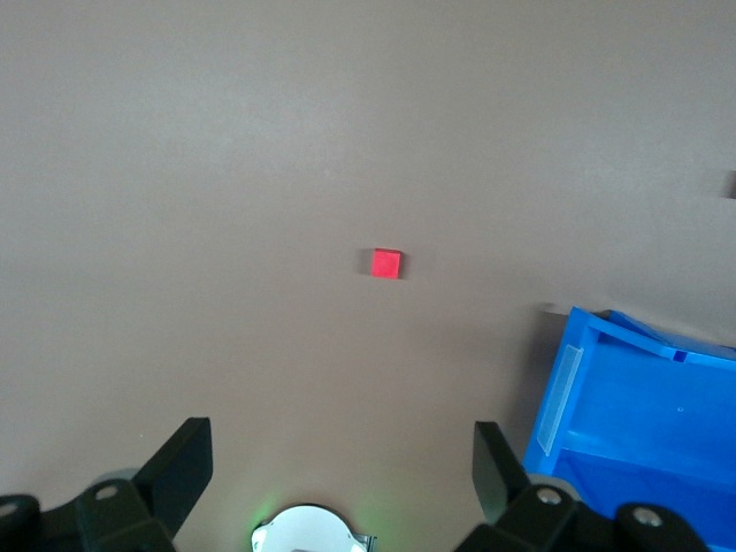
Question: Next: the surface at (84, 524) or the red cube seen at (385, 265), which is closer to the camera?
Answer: the surface at (84, 524)

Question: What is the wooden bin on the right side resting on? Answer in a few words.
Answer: The bin is plastic, not wooden; it's on a plain greyish surface.

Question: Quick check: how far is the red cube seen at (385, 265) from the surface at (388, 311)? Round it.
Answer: 0.07 meters

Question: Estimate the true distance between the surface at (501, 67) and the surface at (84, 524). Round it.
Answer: 0.61 meters

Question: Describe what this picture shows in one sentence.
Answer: A robot gripper's two black fingers and a rounded white part are at the bottom of the view, over a plain greyish surface with a small red cube near the middle and a blue plastic bin at the lower right.

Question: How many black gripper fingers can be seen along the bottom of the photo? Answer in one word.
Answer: Two

